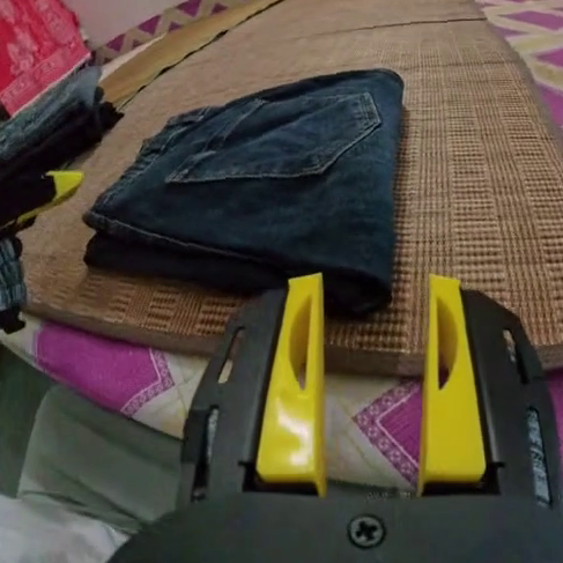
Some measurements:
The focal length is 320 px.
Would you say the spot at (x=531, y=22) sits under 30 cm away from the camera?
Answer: nope
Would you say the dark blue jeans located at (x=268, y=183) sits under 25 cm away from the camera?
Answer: nope
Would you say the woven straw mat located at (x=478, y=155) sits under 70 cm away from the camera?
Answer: yep
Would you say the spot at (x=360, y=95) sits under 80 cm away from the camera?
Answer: yep
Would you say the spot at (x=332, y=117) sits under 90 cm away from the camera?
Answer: yep
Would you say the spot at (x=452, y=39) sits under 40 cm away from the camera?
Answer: nope
